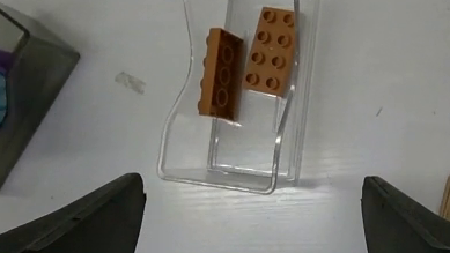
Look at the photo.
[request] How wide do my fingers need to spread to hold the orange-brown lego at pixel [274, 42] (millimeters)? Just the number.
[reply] 31
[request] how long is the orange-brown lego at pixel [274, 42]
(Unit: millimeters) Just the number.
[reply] 61
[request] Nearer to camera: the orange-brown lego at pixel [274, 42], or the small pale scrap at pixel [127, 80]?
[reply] orange-brown lego
